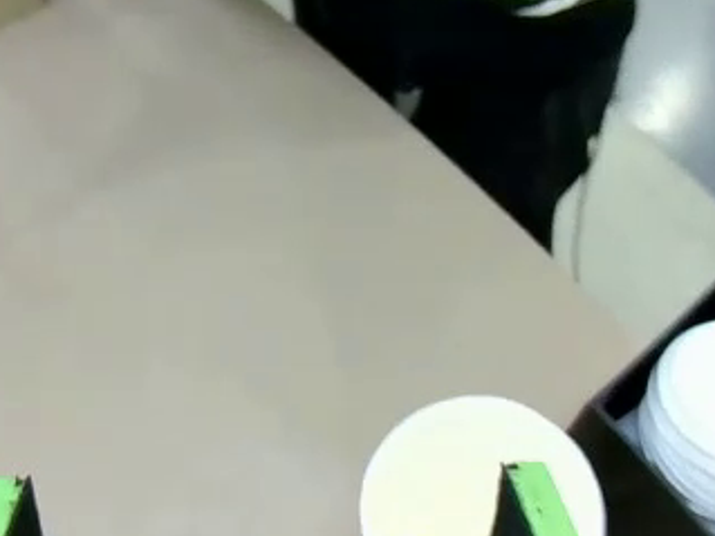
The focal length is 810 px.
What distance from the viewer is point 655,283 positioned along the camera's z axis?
66.60 inches

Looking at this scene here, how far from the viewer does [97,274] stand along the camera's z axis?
508 millimetres

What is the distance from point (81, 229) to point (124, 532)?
0.703 feet

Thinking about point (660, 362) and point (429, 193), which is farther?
point (429, 193)

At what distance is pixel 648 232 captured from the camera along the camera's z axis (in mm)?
1766

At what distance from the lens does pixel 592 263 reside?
170.6 centimetres

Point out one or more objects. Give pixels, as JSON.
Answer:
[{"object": "cup", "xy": [471, 521]}]

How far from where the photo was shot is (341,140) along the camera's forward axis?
590mm

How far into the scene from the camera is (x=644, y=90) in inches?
80.25

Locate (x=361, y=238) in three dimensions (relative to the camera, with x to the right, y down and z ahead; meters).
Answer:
(0.003, -0.019, 0.540)

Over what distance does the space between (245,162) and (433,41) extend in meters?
0.178

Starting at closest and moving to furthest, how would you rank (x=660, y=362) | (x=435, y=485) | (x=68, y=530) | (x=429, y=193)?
1. (x=435, y=485)
2. (x=660, y=362)
3. (x=68, y=530)
4. (x=429, y=193)

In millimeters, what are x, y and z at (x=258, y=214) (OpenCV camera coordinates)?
(-66, -36, 545)

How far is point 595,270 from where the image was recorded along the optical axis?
1.696m

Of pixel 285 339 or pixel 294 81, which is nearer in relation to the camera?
pixel 285 339

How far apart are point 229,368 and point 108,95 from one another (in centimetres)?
25.9

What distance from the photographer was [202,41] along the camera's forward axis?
643mm

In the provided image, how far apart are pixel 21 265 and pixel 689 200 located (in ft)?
5.512
